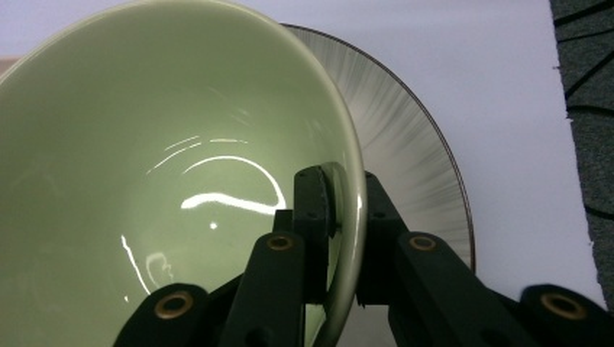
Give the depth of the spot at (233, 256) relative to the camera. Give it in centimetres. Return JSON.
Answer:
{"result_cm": 11.5}
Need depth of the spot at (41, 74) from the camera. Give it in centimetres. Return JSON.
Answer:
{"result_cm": 8.2}
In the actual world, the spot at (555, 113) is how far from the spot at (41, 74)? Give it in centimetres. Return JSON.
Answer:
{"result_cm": 17.7}
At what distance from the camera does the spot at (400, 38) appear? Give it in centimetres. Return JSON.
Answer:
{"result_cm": 15.0}
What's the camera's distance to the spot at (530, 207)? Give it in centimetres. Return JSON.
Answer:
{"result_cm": 12.0}
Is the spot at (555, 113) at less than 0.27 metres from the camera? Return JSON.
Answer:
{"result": true}
